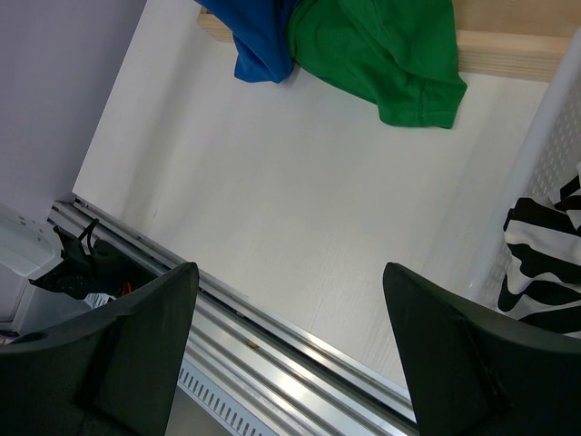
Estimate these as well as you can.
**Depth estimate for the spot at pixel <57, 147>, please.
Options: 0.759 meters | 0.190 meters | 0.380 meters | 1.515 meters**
0.759 meters

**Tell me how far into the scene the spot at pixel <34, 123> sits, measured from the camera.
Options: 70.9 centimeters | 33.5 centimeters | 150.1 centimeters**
70.9 centimeters

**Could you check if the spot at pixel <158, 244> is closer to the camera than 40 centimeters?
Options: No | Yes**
No

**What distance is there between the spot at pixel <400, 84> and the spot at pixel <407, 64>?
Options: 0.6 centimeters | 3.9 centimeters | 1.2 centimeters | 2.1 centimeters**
3.9 centimeters

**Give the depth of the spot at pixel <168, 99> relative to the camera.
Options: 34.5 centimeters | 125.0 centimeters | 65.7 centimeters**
65.7 centimeters

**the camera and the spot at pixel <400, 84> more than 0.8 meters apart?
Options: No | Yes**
No

